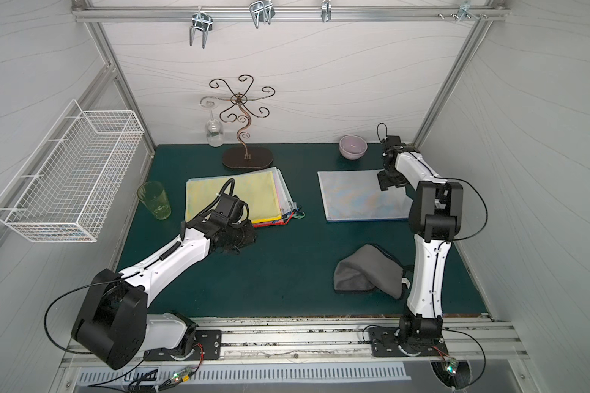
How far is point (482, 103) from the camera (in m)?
0.888
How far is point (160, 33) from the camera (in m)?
0.898
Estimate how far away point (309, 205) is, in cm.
104.2
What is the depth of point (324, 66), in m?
0.978
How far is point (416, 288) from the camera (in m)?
0.667
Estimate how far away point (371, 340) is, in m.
0.754
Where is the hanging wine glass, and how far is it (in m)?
(214, 128), 0.970 m
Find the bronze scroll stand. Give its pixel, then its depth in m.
(236, 159), 1.173 m
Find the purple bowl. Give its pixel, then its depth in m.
(352, 147), 1.203 m
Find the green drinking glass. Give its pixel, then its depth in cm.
(152, 195), 96.1 cm
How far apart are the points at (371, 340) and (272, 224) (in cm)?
44.9
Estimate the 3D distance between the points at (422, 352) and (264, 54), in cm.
100.4
